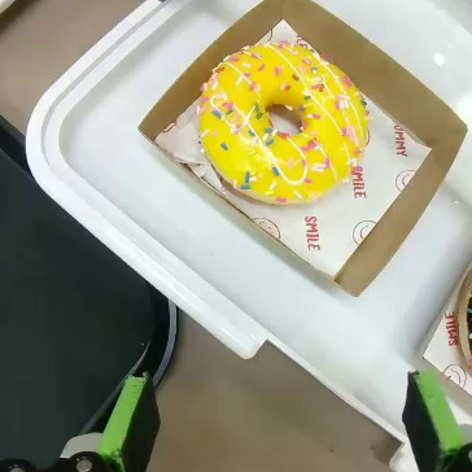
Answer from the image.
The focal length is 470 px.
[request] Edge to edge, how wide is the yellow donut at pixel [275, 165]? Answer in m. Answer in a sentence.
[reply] The width of the yellow donut at pixel [275, 165] is 0.089 m.
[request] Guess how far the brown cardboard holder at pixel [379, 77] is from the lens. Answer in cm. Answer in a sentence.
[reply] The distance from the camera to the brown cardboard holder at pixel [379, 77] is 26.4 cm.
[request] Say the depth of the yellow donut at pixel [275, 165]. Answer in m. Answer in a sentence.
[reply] From where the picture was taken, the yellow donut at pixel [275, 165] is about 0.231 m away.
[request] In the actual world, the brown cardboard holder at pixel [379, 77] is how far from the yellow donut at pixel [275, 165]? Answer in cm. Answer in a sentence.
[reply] The segment joining the brown cardboard holder at pixel [379, 77] and the yellow donut at pixel [275, 165] has a length of 9.4 cm.
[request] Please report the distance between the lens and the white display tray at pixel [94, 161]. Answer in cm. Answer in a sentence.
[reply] The white display tray at pixel [94, 161] is at a depth of 24.6 cm.
